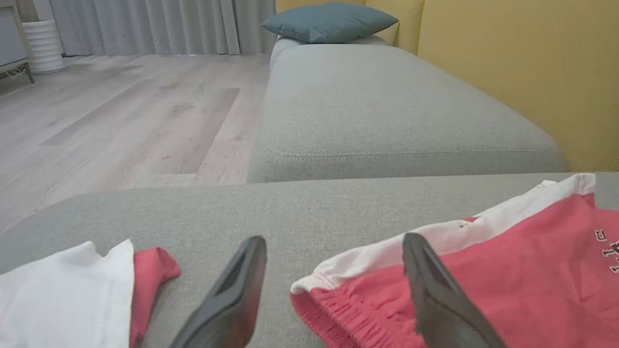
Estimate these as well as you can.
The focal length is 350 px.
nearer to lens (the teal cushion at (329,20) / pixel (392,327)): Pixel (392,327)
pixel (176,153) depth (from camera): 143 cm
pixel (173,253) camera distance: 28 cm
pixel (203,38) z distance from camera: 355 cm
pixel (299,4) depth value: 265 cm
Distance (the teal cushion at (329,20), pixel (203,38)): 233 cm
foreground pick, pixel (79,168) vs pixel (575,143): Pixel (575,143)
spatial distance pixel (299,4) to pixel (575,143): 240 cm
